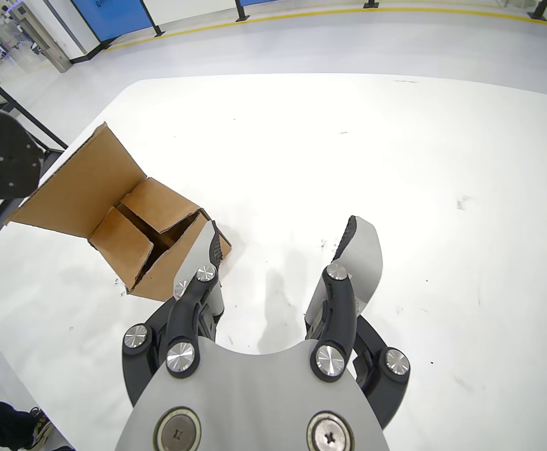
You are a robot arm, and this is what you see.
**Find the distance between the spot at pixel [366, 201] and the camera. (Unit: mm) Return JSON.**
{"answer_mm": 220}

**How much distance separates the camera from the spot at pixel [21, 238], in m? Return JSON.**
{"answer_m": 0.349}

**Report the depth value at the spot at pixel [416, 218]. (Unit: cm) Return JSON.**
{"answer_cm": 19.7}

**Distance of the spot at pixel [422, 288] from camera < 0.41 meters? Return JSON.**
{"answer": true}

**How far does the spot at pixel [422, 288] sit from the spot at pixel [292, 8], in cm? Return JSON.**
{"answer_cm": 311.5}

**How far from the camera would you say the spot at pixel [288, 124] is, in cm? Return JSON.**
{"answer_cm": 30.6}

